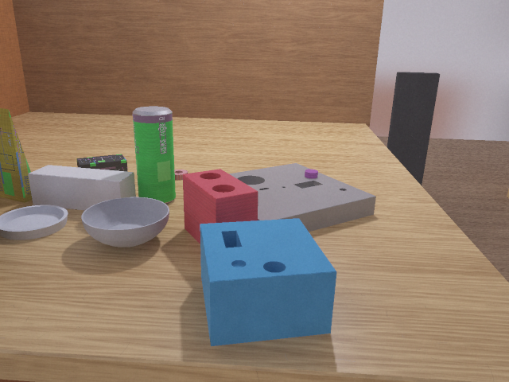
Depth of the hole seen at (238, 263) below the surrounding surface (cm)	0.4 centimetres
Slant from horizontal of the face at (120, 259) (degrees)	0°
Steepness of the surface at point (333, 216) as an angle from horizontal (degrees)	90°
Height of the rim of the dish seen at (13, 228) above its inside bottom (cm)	0.9 centimetres
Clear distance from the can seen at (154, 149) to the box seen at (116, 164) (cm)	12.8 centimetres
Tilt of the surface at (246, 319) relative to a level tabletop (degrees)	90°
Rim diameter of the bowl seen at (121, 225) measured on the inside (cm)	9.4 centimetres
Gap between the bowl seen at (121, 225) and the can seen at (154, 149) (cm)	5.5 centimetres
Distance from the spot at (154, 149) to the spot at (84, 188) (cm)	10.8 centimetres
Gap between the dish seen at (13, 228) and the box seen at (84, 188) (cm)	2.0 centimetres
